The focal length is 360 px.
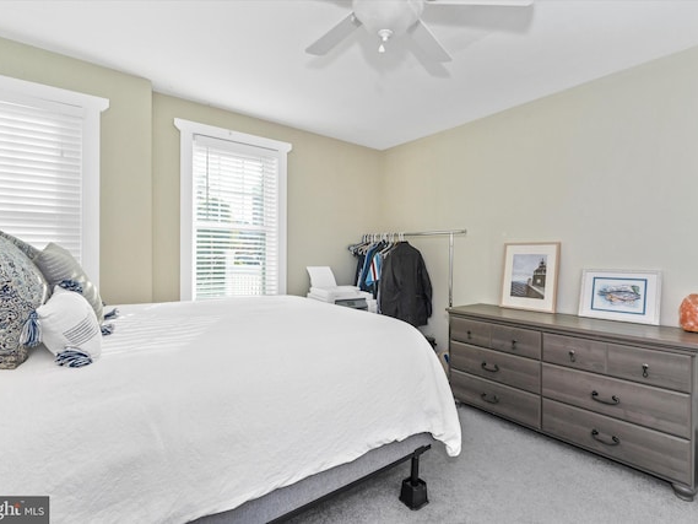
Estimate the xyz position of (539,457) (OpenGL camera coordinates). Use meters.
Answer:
(1.18, -1.21, -2.17)

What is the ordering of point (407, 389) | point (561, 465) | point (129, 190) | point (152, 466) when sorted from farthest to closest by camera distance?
point (129, 190)
point (561, 465)
point (407, 389)
point (152, 466)

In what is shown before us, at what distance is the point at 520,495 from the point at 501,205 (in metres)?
2.23

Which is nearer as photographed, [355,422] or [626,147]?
[355,422]

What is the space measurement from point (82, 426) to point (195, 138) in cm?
270

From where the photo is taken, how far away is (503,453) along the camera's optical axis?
2.22 meters

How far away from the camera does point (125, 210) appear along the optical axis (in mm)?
2680

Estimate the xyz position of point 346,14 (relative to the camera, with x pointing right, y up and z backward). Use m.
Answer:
(-0.01, 1.37, -1.97)

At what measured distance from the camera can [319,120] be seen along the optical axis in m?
3.46

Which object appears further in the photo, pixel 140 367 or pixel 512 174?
pixel 512 174

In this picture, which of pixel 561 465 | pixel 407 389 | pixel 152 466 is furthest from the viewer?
pixel 561 465

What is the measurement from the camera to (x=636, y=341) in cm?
193

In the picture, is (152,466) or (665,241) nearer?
(152,466)

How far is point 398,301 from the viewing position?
3.58 meters

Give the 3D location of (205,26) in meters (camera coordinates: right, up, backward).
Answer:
(-0.83, 1.36, -2.07)

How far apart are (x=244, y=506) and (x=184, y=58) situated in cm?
261

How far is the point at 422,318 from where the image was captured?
146 inches

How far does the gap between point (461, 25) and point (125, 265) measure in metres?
2.76

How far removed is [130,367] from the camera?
45.7 inches

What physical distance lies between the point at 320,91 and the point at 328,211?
1.38 metres

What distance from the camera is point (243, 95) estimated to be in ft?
9.64

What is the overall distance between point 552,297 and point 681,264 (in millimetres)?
789

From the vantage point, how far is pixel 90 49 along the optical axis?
235 cm
